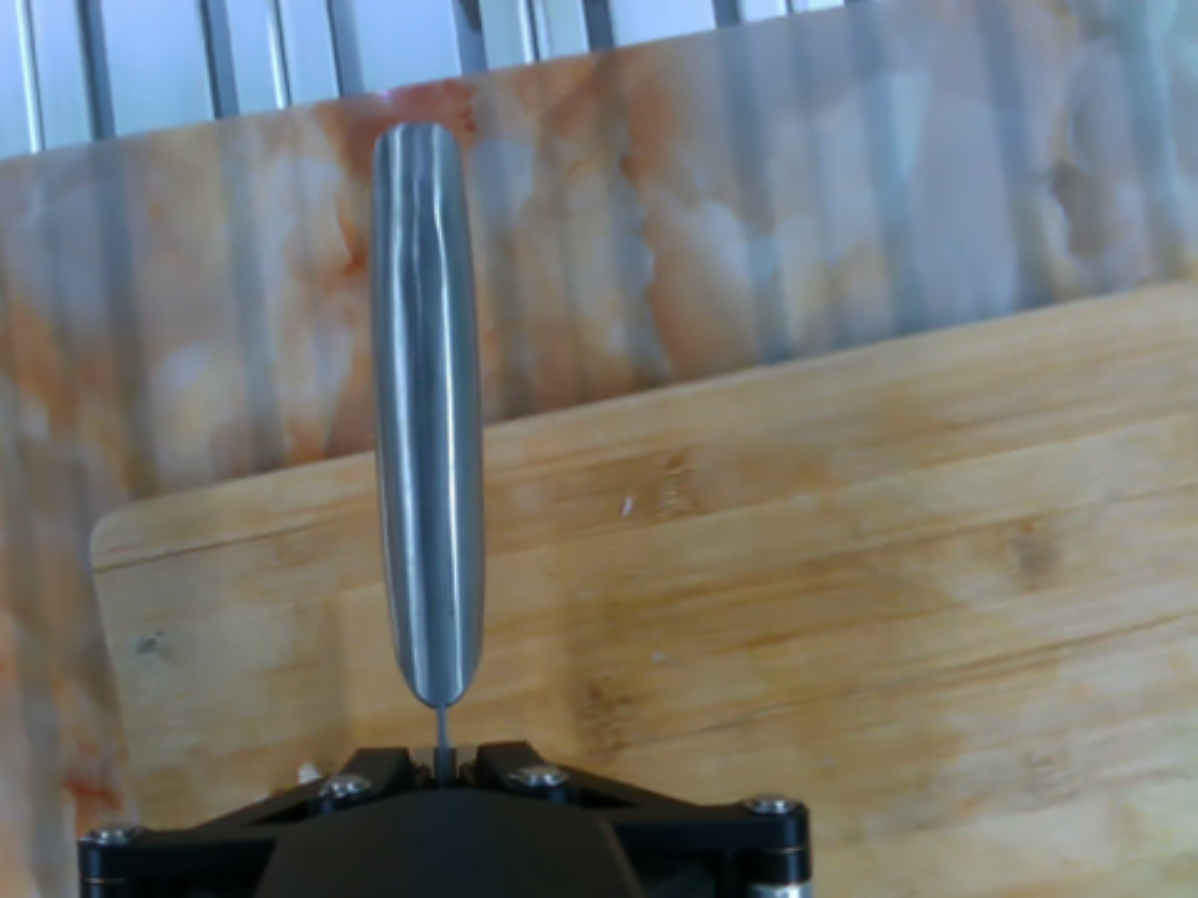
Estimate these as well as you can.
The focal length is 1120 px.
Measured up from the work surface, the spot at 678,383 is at 0 cm.
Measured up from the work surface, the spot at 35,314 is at 0 cm.
